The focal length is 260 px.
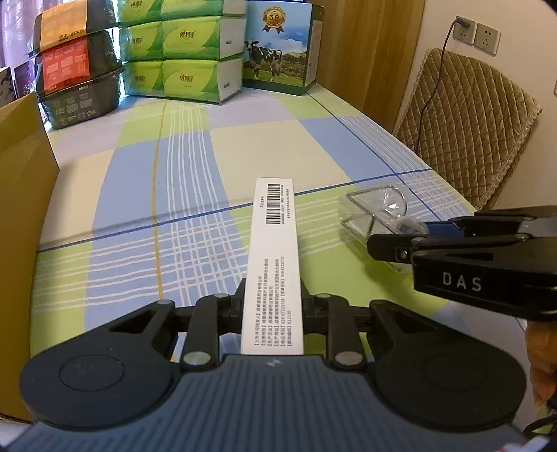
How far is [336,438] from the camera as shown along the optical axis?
0.114 feet

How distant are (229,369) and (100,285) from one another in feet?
0.589

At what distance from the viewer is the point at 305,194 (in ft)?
0.896

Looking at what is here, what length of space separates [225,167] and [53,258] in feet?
0.721

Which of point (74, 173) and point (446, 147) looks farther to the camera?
point (446, 147)

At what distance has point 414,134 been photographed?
2.454 ft

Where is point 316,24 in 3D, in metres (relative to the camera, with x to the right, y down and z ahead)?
(0.086, -0.395, 0.408)

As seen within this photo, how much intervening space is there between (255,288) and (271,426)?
0.071m

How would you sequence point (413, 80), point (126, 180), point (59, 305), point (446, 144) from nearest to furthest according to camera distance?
1. point (59, 305)
2. point (126, 180)
3. point (446, 144)
4. point (413, 80)

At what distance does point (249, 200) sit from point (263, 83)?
356 millimetres

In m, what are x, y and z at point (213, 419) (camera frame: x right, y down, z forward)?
(-0.012, 0.040, 0.040)

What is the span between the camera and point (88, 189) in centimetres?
25.4

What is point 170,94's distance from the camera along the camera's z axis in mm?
439

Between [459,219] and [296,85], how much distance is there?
0.439m

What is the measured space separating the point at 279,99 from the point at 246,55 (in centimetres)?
12.7

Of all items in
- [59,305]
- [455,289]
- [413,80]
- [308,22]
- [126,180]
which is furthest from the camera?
[413,80]

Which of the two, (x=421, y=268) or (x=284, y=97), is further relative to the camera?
(x=284, y=97)

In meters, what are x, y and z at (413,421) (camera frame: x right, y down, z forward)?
(0.028, 0.041, 0.034)

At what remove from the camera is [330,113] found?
43.7 centimetres

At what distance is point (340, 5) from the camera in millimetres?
502

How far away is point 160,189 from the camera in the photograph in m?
0.263

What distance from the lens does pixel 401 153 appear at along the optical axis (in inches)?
14.13

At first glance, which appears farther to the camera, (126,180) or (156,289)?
(126,180)
